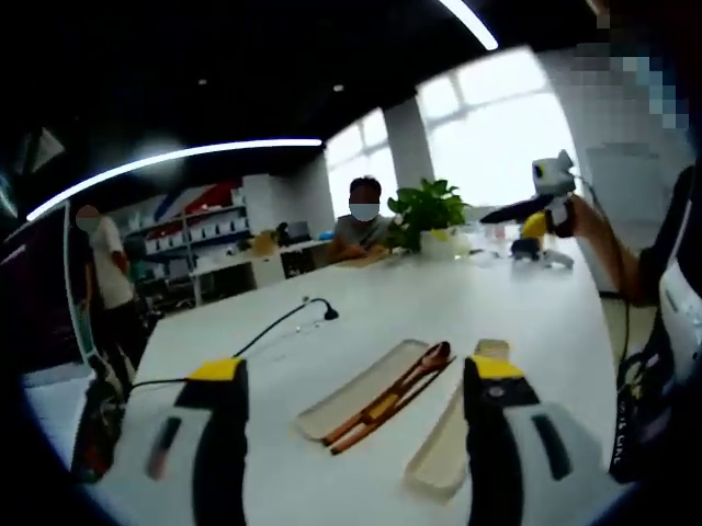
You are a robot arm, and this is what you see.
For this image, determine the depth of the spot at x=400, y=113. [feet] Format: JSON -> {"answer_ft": 9.1}
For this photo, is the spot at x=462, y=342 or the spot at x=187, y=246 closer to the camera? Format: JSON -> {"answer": "spot at x=462, y=342"}
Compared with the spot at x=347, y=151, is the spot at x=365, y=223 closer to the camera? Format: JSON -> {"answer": true}
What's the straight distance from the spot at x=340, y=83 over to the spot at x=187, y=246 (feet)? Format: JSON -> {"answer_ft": 13.4}
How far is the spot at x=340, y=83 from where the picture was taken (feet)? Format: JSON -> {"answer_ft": 8.0}
